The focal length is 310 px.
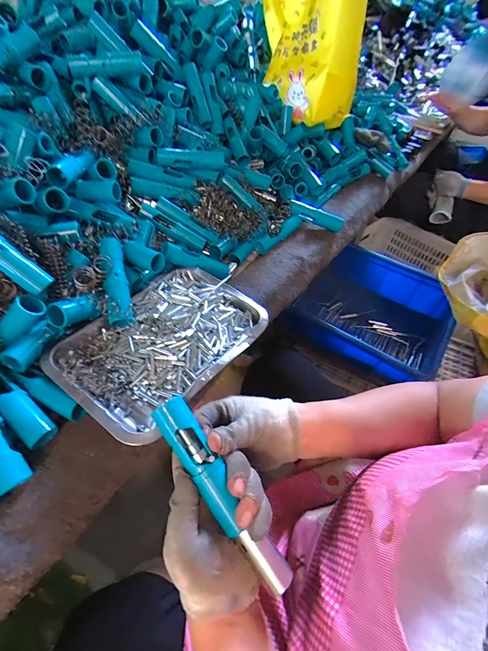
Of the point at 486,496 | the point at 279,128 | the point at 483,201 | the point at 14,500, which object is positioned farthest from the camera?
the point at 483,201

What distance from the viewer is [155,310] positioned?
0.42 metres

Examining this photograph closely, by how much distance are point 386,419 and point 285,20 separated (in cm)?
91.0

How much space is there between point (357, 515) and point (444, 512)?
80mm

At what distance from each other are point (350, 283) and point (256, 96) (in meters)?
0.54

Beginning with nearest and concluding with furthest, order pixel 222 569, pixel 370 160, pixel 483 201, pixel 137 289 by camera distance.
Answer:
pixel 222 569 → pixel 137 289 → pixel 370 160 → pixel 483 201

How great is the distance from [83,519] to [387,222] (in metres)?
1.38

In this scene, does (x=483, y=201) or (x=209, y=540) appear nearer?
(x=209, y=540)

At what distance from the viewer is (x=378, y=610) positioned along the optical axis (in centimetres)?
20.9

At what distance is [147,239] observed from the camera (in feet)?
1.69

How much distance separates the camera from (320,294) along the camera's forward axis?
0.94 metres

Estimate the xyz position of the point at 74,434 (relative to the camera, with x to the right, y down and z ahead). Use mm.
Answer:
(-186, 119, 337)

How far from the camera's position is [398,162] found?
0.90 m

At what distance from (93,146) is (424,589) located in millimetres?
678

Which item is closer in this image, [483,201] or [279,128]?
[279,128]

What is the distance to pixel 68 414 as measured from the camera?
12.88 inches

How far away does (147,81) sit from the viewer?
577 millimetres

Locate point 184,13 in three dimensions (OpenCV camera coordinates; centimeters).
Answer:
(-13.8, -72.5, 71.7)

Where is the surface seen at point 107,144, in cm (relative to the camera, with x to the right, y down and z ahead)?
(-23.1, -30.5, 52.1)

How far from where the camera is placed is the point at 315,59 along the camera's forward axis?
0.67 meters

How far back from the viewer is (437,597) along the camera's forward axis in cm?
19.4

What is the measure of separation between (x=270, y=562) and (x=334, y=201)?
704 millimetres

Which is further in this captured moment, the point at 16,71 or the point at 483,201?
the point at 483,201
